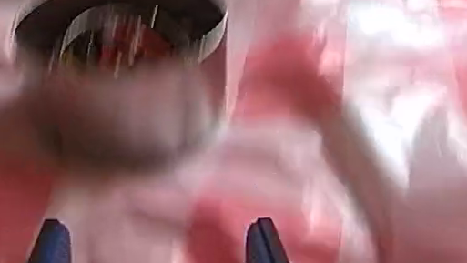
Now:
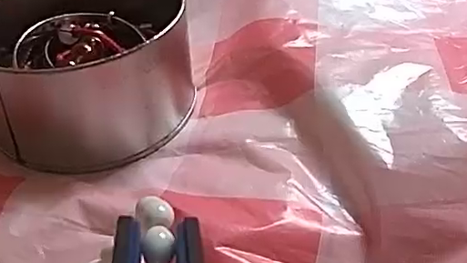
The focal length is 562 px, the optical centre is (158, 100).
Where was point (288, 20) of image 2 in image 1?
[318, 35]
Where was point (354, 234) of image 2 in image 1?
[370, 250]
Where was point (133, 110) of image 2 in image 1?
[171, 114]
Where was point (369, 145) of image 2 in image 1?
[387, 165]
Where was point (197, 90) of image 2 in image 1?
[230, 99]
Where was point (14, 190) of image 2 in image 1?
[54, 186]
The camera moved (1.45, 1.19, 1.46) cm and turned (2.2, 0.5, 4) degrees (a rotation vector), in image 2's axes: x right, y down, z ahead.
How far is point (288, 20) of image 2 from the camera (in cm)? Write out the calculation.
In image 1: (318, 35)
Lens distortion: too large to triangulate
Estimated depth ≈ 26.7 cm
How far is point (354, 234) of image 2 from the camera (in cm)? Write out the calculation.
In image 1: (370, 250)
Lens distortion: too large to triangulate
Estimated depth ≈ 17.8 cm
